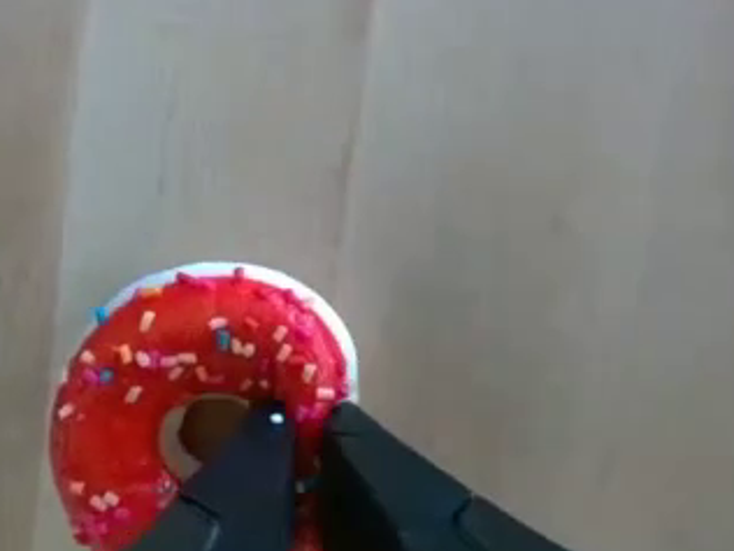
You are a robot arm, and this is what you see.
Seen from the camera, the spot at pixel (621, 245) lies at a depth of 111 mm.
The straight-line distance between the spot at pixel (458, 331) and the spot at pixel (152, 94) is 58 mm.
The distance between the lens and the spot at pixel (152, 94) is 114 mm.
